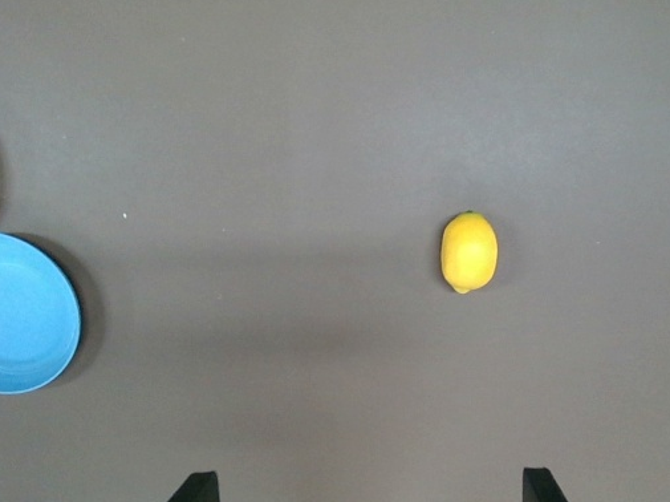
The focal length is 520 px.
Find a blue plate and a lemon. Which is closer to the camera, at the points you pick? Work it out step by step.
Blue plate: pixel (17, 314), depth ≈ 62.2 cm
Lemon: pixel (470, 252), depth ≈ 54.7 cm
Depths: 54.7 < 62.2
Closer: lemon
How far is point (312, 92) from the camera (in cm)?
57.1
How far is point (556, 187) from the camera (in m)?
0.59
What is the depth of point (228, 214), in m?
0.60
